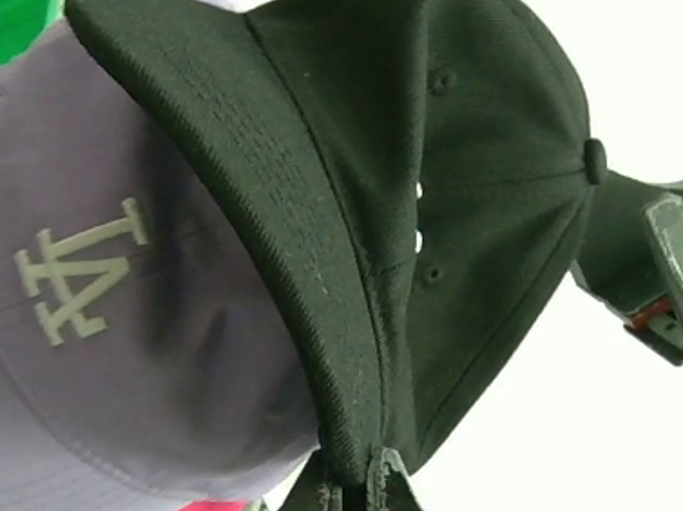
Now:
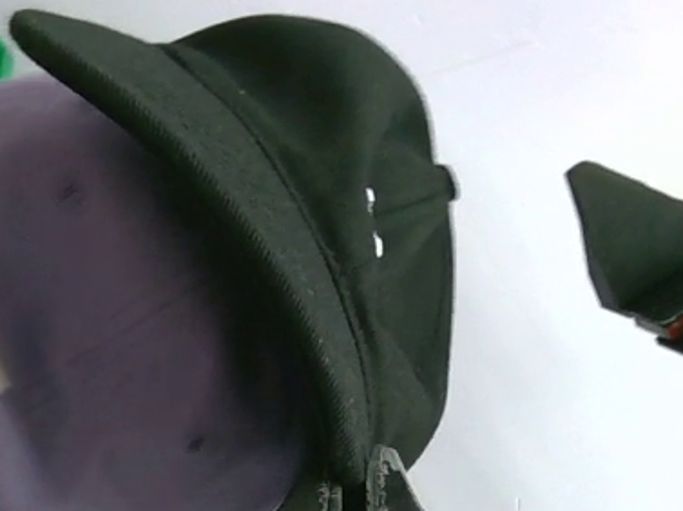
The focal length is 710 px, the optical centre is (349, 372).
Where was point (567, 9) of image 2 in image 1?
[596, 37]
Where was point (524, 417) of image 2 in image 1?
[503, 416]
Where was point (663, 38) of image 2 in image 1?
[679, 78]
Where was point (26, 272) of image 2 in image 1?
[176, 156]
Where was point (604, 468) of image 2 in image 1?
[571, 474]
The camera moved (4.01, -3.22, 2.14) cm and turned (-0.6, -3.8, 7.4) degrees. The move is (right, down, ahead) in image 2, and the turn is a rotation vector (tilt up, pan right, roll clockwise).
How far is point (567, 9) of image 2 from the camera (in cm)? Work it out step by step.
Match in image 1: (596, 37)
Lens distortion: small
With the camera's turn undone = (596, 37) rotated by (0.6, 3.8, -7.4) degrees = (604, -13)
Disparity in x = 604 − 567 = 37 px
Pixels from centre = 604 − 349 = 255 px
Depth = (focal length × move right − pixels from centre × move ahead) ÷ disparity = (710 × 4.01 − 255 × 2.14) ÷ 37 = (2847.1 − 545.7) ÷ 37 = 2301.4 ÷ 37 = 62.2 cm
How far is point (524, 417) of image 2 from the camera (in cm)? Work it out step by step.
Match in image 1: (503, 416)
Lens distortion: small
With the camera's turn undone = (503, 416) rotated by (0.6, 3.8, -7.4) degrees = (557, 386)
Disparity in x = 557 − 524 = 33 px
Pixels from centre = 557 − 349 = 208 px
Depth = (focal length × move right − pixels from centre × move ahead) ÷ disparity = (710 × 4.01 − 208 × 2.14) ÷ 33 = (2847.1 − 445.12) ÷ 33 = 2401.98 ÷ 33 = 72.8 cm
